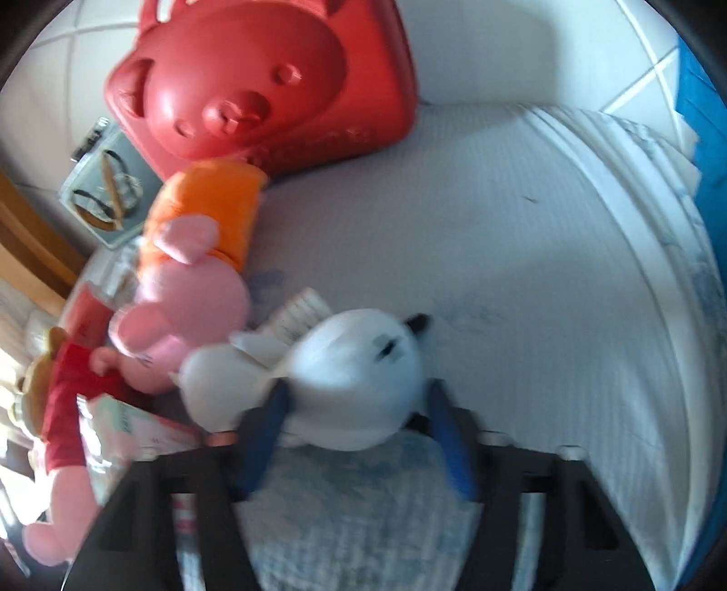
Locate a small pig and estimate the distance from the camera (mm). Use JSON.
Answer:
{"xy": [196, 272], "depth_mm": 146}

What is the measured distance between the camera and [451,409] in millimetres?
89

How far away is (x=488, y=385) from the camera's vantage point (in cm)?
13.0

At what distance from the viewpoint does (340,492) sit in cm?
12.4

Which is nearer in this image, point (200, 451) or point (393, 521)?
point (200, 451)

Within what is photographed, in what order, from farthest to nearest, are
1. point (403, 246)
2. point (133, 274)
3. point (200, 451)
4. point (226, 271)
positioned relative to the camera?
point (133, 274)
point (403, 246)
point (226, 271)
point (200, 451)

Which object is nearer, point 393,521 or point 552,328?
point 393,521

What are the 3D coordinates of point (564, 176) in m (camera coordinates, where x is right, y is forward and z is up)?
(0.186, 0.180, 0.121)

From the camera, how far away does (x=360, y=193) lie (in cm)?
22.9

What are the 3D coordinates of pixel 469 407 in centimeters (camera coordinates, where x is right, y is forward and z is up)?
(5.6, 12.8, -4.9)

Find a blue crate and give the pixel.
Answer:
[709,113]

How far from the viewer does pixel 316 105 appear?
0.180 meters

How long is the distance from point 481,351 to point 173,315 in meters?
0.170

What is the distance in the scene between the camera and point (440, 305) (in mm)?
160

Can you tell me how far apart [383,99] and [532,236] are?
0.159 m

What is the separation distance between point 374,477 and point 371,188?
0.709ft

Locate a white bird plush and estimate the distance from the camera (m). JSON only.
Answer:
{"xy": [345, 377], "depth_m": 0.100}

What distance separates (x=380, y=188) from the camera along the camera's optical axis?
8.86 inches

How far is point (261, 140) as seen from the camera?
20.2 centimetres

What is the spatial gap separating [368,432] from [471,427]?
4.5 centimetres
